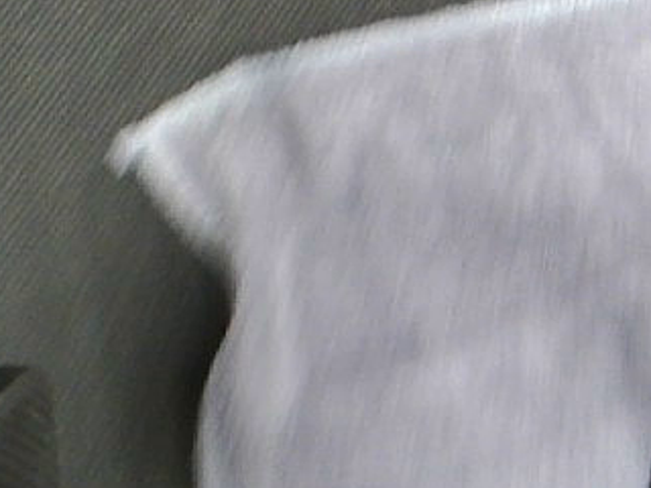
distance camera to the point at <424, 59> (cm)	24.2
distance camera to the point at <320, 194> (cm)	23.7
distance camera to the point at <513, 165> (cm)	23.9
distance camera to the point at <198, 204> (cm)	23.6
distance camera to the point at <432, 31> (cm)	24.3
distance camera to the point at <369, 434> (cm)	22.9
